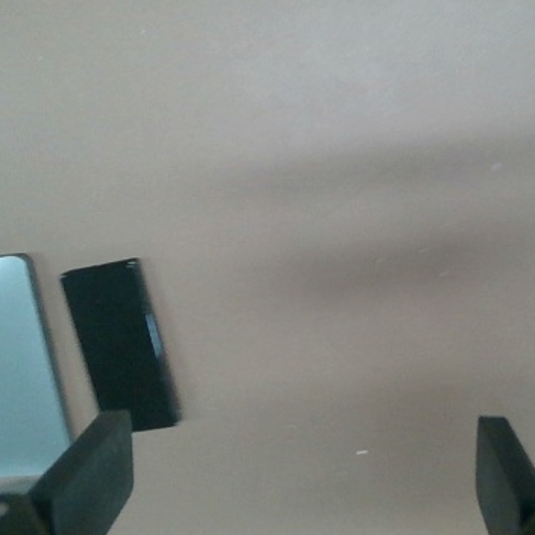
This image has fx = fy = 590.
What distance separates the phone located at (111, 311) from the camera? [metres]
0.518 m.
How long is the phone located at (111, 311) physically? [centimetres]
15.9 cm.
